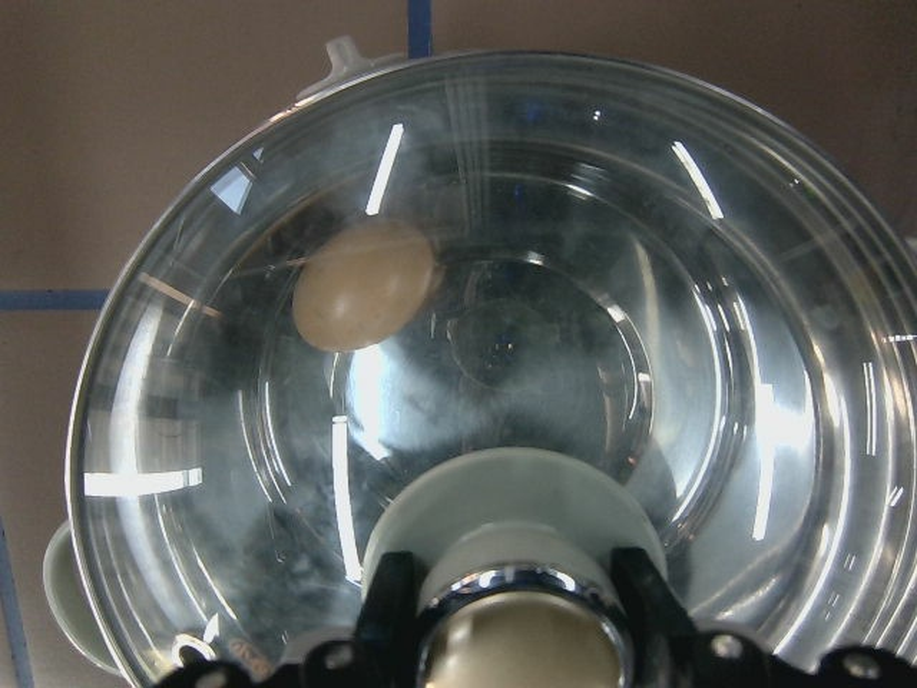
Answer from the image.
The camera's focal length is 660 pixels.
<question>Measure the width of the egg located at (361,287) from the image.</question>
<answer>about 5.2 cm</answer>
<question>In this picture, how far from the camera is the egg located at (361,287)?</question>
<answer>about 22.3 cm</answer>
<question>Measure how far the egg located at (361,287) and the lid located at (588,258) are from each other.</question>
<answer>about 8.1 cm</answer>
